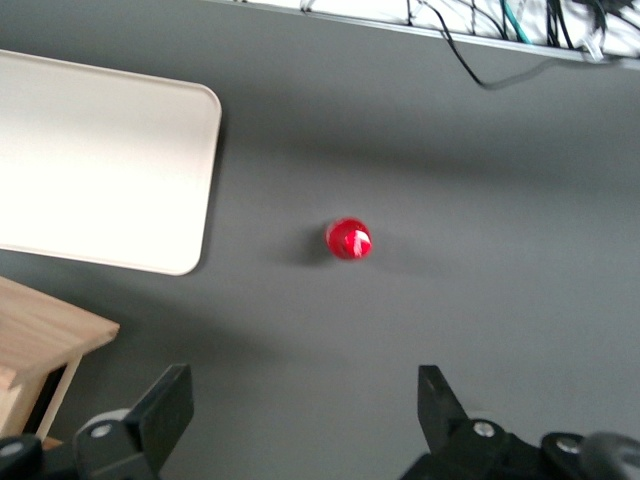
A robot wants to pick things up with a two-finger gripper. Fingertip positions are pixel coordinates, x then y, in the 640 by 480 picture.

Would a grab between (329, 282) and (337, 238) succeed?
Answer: No

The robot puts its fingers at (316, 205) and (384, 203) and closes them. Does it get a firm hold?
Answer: No

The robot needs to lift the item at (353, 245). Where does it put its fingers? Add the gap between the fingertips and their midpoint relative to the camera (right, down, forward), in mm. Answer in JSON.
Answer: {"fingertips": [[339, 273], [363, 210]], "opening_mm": 73, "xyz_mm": [29, 1, 419]}

